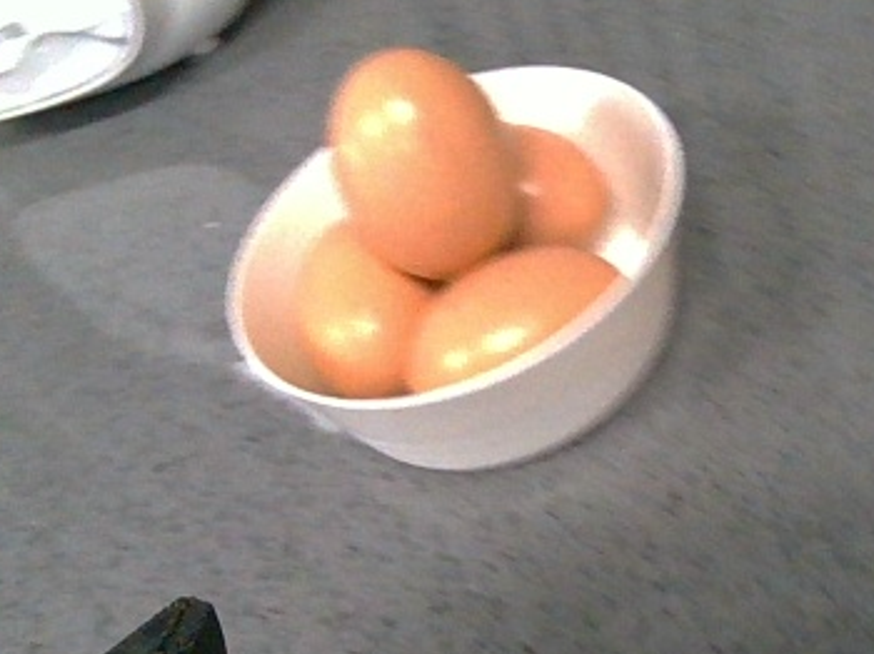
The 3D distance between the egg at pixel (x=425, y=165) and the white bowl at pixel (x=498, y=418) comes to 5.8 cm.
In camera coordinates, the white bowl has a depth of 22.2 cm.
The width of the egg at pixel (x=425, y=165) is 4.1 cm.
